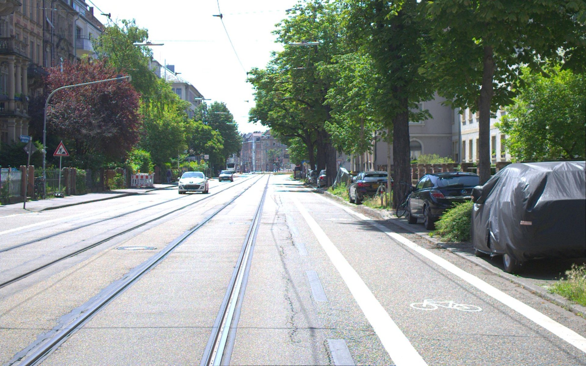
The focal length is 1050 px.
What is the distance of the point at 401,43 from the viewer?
109 feet

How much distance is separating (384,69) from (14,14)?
1536 inches

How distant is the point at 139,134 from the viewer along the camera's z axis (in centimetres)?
6915

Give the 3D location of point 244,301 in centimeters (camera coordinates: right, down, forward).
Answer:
(-54, 142, 1218)

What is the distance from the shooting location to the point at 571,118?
4033 centimetres

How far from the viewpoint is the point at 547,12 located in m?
20.2

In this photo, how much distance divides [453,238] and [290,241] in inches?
137

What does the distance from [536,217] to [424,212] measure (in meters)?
12.3

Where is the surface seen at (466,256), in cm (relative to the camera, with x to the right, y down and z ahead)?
(326, 142, 1942)

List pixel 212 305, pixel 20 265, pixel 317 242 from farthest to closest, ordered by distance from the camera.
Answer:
pixel 317 242
pixel 20 265
pixel 212 305

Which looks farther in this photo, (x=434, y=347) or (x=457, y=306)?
(x=457, y=306)

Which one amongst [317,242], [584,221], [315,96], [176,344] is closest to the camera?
[176,344]

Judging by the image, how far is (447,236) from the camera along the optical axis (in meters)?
23.4

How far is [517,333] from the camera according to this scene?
10402mm

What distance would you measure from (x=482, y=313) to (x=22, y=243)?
12.4 m

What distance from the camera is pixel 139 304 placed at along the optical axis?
1180 cm

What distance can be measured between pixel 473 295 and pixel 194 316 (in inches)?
169

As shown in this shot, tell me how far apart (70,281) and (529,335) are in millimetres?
6600

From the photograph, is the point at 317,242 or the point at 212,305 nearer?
the point at 212,305

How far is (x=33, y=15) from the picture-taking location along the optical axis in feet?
247

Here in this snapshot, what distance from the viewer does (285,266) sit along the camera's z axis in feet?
54.5

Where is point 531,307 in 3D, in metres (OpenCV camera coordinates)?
(2.89, 1.53, 12.58)

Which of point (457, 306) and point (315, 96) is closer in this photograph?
point (457, 306)
